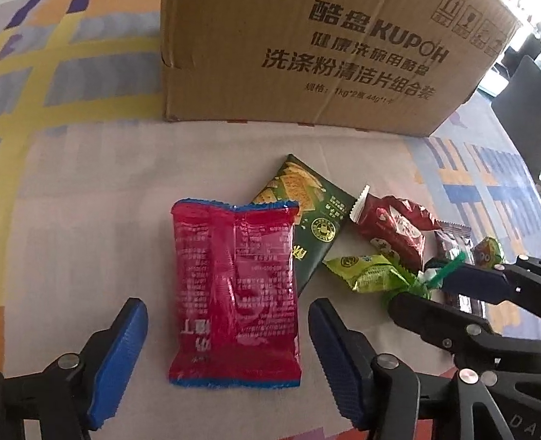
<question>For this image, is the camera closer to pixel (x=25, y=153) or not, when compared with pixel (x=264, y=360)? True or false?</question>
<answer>False.</answer>
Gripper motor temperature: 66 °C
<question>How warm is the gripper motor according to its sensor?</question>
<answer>66 °C</answer>
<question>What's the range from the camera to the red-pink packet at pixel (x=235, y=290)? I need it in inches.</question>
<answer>4.4 in.</answer>
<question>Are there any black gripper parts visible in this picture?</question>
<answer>Yes, black gripper parts can be seen along the lower part of the picture.</answer>
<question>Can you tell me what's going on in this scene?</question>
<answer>A robot's black gripper is positioned around a reddish rectangular item with blue edges, resting on a pale surface. Several small colorful items are piled to the right, and a brown cardboard box sits behind them.</answer>
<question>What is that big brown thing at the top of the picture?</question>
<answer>It looks like a cardboard box.</answer>
